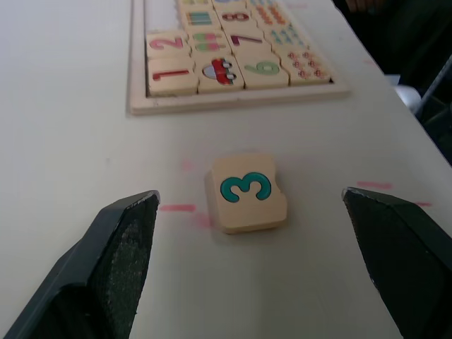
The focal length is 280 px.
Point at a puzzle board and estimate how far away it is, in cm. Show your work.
Pixel: (239, 53)
Edge pixels: (130, 57), (325, 57)
Size in pixels = 325 - 130 = 195 px
Physical size ≈ 13.6 cm
Depth = focal length × physical size / size in pixels = 280 × 13.6 / 195 = 19.5 cm
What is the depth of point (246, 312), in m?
0.095
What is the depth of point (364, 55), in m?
0.207
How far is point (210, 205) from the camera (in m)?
0.121
